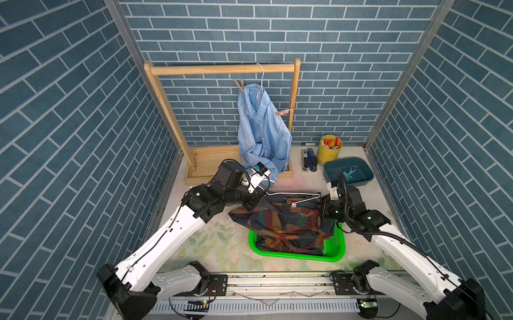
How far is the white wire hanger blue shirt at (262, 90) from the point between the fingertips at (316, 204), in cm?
51.7
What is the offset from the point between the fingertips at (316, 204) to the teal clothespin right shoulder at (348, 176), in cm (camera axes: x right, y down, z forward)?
24.0, -10.3, 25.8
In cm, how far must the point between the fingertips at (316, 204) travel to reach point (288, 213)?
13.4
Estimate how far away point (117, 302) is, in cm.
35.8
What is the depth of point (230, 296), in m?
0.735
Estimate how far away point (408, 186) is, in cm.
91.3
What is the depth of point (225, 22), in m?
0.765
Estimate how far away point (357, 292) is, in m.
0.732
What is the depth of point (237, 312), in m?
0.701
